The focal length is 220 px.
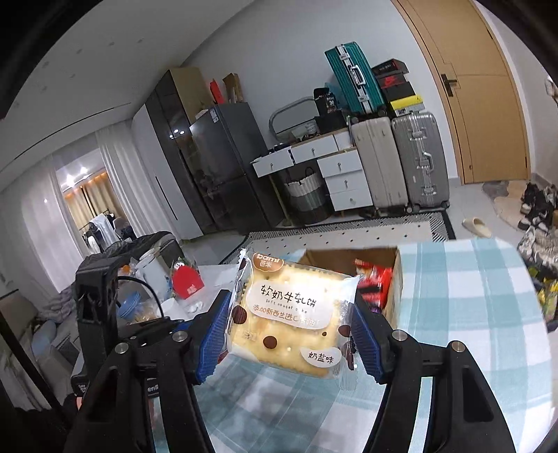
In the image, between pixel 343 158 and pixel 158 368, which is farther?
pixel 343 158

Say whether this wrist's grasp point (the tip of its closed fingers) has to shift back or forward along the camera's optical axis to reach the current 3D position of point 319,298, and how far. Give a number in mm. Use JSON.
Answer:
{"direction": "back", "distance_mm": 21}

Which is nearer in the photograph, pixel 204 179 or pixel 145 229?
pixel 204 179

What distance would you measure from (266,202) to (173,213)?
196.4 centimetres

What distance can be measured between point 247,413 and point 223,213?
2.708m

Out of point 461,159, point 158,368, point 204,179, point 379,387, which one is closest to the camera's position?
point 158,368

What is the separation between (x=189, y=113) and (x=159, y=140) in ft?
2.827

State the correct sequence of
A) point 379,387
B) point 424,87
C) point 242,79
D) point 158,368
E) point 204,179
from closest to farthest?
point 158,368, point 379,387, point 424,87, point 242,79, point 204,179

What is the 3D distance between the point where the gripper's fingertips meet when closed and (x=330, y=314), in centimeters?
3.2

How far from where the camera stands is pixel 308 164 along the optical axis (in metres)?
2.154

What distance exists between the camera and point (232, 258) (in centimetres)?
223.1

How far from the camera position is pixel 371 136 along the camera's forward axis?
1.394 metres

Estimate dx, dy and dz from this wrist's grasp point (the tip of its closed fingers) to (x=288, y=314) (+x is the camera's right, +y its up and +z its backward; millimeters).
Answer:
(-2, 0, 26)

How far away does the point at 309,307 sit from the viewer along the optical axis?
105mm

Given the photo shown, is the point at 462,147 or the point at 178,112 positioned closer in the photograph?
the point at 462,147

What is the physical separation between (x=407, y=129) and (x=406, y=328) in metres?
1.470

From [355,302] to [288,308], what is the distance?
3.4cm

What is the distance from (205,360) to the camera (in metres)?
0.067

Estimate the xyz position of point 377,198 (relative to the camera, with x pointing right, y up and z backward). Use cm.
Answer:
(73.6, 35.7, -166.7)

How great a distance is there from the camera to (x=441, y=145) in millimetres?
1145

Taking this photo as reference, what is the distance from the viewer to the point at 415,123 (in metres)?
1.154

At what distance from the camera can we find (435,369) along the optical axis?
0.189ft

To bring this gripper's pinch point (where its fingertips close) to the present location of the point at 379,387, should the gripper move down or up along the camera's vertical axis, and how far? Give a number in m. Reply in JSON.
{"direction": "down", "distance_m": 0.171}

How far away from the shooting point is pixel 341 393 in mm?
250

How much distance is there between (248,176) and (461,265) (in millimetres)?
2123

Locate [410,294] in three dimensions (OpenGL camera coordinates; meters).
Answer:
(0.233, -0.104, -0.358)

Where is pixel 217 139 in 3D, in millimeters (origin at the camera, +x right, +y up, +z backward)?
(-778, 1103, -2045)
